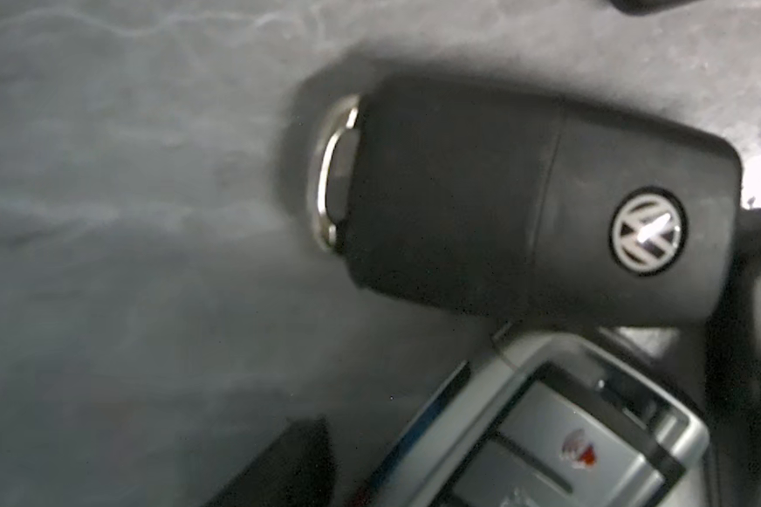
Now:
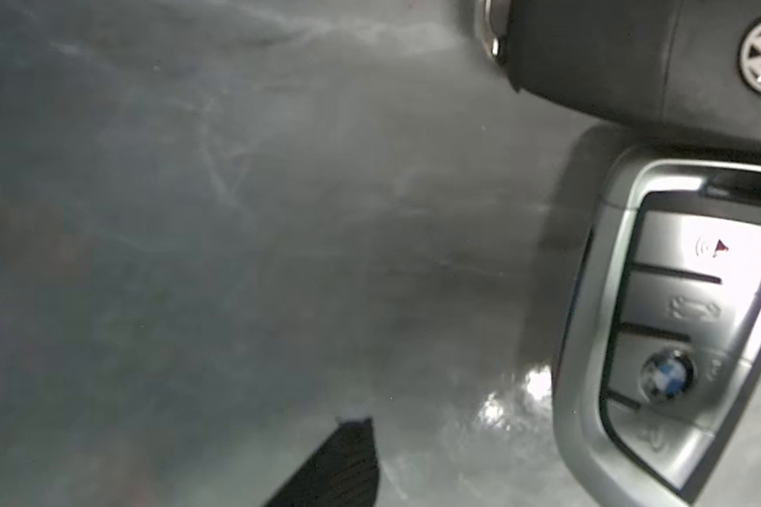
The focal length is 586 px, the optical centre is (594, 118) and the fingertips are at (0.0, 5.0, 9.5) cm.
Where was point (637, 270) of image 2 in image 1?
[500, 444]
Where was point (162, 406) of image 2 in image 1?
out of view
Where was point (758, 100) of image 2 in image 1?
[632, 279]
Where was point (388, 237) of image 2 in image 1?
[197, 465]
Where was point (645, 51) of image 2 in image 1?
[509, 239]
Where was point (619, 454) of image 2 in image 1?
out of view
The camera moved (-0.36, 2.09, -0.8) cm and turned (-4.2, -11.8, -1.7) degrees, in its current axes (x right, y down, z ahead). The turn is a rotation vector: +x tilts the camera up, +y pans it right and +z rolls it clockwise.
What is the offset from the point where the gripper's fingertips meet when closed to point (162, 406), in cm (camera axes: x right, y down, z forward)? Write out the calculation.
Match in image 1: out of view, so can't triangulate
Depth by eye: about 11.5 cm
Right of the camera: about -8.5 cm
Down from the camera: about 5.3 cm
Offset = (right, down, depth) - fingertips = (-8.5, 5.3, 11.5) - (0.0, 5.0, 9.5) = (-8.5, 0.3, 2.0) cm
If I closed now, would that point be between the fingertips? no
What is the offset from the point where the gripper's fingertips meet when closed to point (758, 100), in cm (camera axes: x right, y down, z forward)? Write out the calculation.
Match in image 1: (632, 279)
Lens distortion: small
With the camera's turn undone = (632, 279) rotated by (4.2, 11.8, 1.7) degrees = (751, 241)
Parallax in y = 241 - 100 = 141 px
Pixels from centre = 241 - 118 = 123 px
Depth = (focal length * move down - pixels from centre * move ahead) / parallax = (586 * 2.09 - 123 * (-0.8)) / 141 = (1224.74 - (-98.4)) / 141 = 1323.14 / 141 = 9.4 cm
Right of the camera = (x - centre x) * depth / focal length = (758 - 594) * 9.4 / 586 = 2.6 cm
Down from the camera = (y - centre y) * depth / focal length = (100 - 118) * 9.4 / 586 = -0.3 cm
Offset = (right, down, depth) - fingertips = (2.6, -0.3, 9.4) - (0.0, 5.0, 9.5) = (2.6, -5.3, -0.1) cm
If I closed now, would that point be between the fingertips? no
